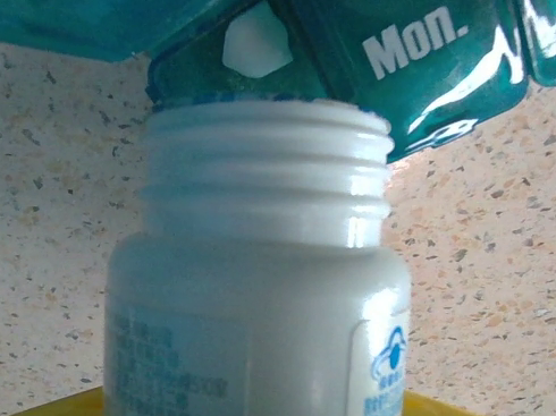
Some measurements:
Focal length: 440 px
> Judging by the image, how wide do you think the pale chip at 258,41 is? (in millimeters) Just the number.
11
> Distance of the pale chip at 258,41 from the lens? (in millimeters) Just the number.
68
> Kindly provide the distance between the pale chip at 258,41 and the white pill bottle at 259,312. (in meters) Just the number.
0.043
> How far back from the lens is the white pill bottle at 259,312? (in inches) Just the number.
2.0
